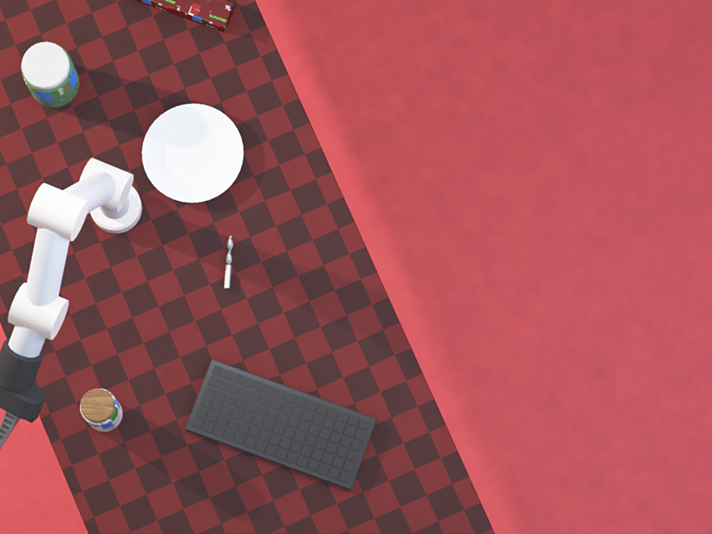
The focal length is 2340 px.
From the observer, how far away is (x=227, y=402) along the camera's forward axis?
13.089 ft

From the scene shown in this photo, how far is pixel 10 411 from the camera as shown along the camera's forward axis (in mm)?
3703

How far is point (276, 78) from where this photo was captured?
13.485ft

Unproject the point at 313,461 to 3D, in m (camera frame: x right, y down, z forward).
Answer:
(-0.072, 0.330, 3.972)

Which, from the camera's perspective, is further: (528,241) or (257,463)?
(528,241)

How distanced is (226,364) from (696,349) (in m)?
1.20

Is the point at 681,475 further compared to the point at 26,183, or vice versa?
the point at 681,475

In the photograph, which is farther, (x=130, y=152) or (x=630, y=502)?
(x=630, y=502)

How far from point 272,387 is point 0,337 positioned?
3.213ft

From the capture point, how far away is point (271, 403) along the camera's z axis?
3.99m

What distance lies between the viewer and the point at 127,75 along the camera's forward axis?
4.11m

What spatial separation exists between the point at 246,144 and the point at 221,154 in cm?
4.8

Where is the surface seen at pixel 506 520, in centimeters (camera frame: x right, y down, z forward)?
(30.2, 50.9, 471.3)

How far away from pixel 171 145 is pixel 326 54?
2.875 ft

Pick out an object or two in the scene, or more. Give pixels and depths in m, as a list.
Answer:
- keyboard (281, 424): 3.986 m
- jar (101, 409): 3.878 m

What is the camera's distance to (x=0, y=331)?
478.1cm

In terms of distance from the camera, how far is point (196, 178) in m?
4.07

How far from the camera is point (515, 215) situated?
4.83 m
